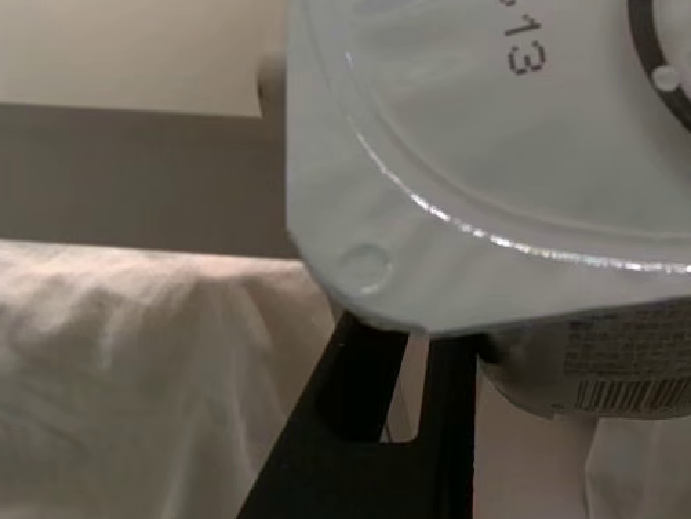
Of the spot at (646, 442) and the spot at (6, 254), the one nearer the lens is the spot at (646, 442).
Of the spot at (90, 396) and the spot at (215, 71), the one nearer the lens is the spot at (215, 71).
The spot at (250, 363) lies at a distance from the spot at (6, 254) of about 0.243 m.
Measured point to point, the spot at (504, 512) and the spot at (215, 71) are 0.509 m apart.
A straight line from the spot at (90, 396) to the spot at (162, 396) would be 0.065 m long.
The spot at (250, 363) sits 0.735 m from the camera.
